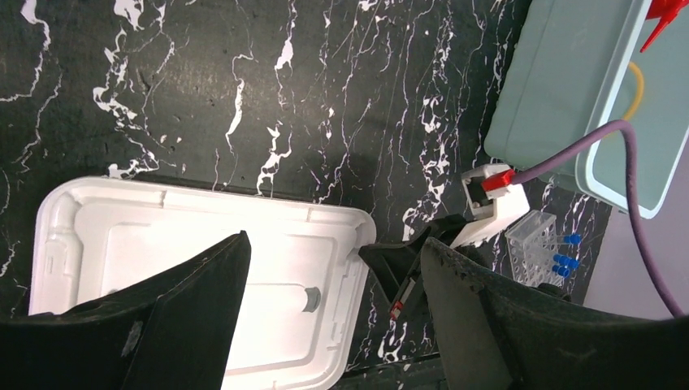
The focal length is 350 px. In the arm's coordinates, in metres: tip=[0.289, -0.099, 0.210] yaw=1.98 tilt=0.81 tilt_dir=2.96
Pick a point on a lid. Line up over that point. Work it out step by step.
Lid: pixel (120, 227)
Going straight down, the gripper lands at: (225, 173)
Offset right in the picture: about -0.086 m
Offset up in the picture: about -0.037 m
Picture right, in the arm's axes = (cos(yaw), sin(yaw)) = (cos(1.98), sin(1.98)) = (-0.398, 0.917)
Picture up, in the arm's axes = (-sin(yaw), cos(yaw)) = (-0.917, -0.398)
Move = offset right * picture right + offset up * picture up = -0.086 * (-0.398, 0.917) + (-0.037) * (-0.917, -0.398) = (0.068, -0.064) m
New position = tip + move = (0.289, -0.099) + (0.068, -0.064) = (0.357, -0.163) m
Distance to move = sqrt(0.068^2 + (-0.064)^2) = 0.093 m
Lined up before the move (within 0.02 m)? 0.093 >= 0.02, so no
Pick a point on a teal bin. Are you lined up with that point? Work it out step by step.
Teal bin: pixel (570, 84)
Going straight down, the gripper lands at: (225, 173)
Offset right in the picture: about 0.335 m
Offset up in the picture: about 0.085 m
Picture right, in the arm's axes = (cos(yaw), sin(yaw)) = (cos(1.98), sin(1.98)) = (-0.398, 0.917)
Picture up, in the arm's axes = (-sin(yaw), cos(yaw)) = (-0.917, -0.398)
Move = offset right * picture right + offset up * picture up = 0.335 * (-0.398, 0.917) + 0.085 * (-0.917, -0.398) = (-0.211, 0.273) m
New position = tip + move = (0.289, -0.099) + (-0.211, 0.273) = (0.078, 0.174) m
Distance to move = sqrt((-0.211)^2 + 0.273^2) = 0.345 m
Lined up (within 0.02 m)? 0.345 >= 0.02, so no
